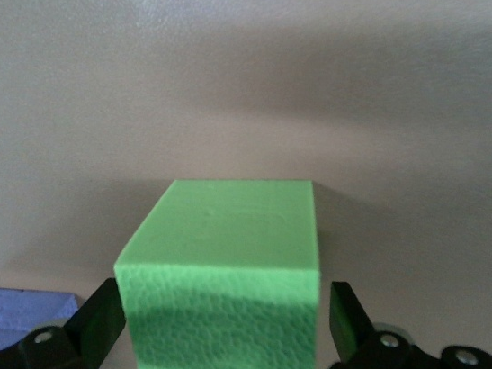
gripper cam: up or down to line up with the green block located at <226, 281>?
Up.
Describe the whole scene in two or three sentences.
A green block with a textured front face sits between two black gripper fingers on a plain grey surface. Part of a bluish-purple block is visible at the left edge. Soft shadows fall across the surface around them.
If the gripper were to line up with the purple block located at <13, 316>, would it shift left or right?
Left.
Could you estimate how far the purple block located at <13, 316> is from the camera?
177 mm.
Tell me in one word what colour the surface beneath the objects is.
Grey
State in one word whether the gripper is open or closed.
Open
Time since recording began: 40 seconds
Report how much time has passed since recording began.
40 seconds have passed since recording began.
